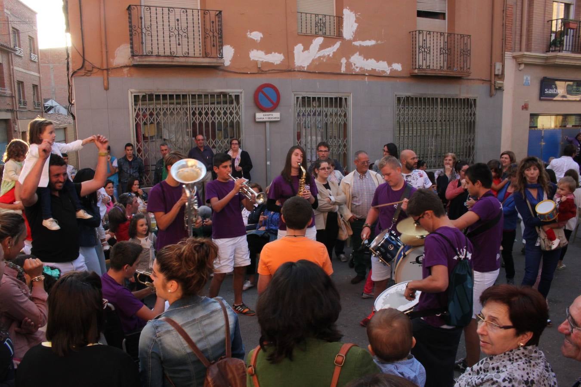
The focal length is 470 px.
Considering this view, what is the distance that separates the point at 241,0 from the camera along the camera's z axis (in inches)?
417

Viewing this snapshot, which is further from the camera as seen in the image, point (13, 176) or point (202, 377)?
point (13, 176)

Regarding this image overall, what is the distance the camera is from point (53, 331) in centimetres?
208

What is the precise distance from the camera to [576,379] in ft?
13.2

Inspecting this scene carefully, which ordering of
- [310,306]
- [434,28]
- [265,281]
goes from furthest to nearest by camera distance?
[434,28] → [265,281] → [310,306]

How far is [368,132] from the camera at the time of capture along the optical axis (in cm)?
1217

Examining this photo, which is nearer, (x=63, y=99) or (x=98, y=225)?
(x=98, y=225)

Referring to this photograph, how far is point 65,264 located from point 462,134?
1228cm

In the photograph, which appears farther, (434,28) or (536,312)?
(434,28)

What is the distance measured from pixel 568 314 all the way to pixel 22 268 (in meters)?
3.04

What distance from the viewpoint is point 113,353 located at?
207 cm

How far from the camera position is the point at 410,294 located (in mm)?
3420

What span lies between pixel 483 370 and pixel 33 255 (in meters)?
3.63

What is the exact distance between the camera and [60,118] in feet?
112

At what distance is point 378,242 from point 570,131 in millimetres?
14720

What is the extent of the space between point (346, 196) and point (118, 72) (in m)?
5.95

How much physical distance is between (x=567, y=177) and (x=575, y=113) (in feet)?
42.5

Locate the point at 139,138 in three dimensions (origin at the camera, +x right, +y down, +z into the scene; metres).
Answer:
(-3.22, -1.17, 10.01)

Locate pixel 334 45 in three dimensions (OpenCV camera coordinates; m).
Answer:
(1.08, -3.66, 11.60)

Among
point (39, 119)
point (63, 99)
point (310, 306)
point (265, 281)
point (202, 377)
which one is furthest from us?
point (63, 99)

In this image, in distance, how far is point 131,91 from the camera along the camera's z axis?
386 inches

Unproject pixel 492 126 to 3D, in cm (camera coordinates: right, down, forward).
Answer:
(614, -205, 1430)

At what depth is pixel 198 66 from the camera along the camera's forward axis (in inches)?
401
